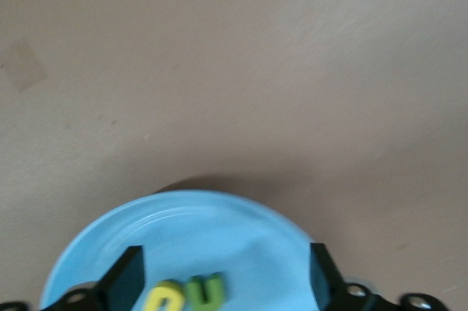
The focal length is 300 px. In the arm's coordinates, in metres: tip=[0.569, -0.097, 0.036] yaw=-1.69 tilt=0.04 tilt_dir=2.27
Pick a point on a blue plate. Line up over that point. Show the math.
Blue plate: at (230, 237)
Where the gripper would land: (233, 225)
Error right in the picture ≈ -0.003 m
Error up in the picture ≈ -0.009 m
Picture right, in the arm's axes = (cos(yaw), sin(yaw)) = (cos(-1.69), sin(-1.69)) = (-0.119, -0.993)
Picture up, in the arm's axes = (-sin(yaw), cos(yaw)) = (0.993, -0.119)
Move = error right · picture right + error up · picture up = -0.003 · (-0.119, -0.993) + (-0.009) · (0.993, -0.119) = (-0.009, 0.004) m
Goal = tip + move = (0.569, -0.097) + (-0.009, 0.004) = (0.560, -0.093) m
Length of the move = √((-0.009)² + 0.004²) = 0.010 m
Lined up before the move (within 0.02 m)? 0.010 < 0.02, so yes
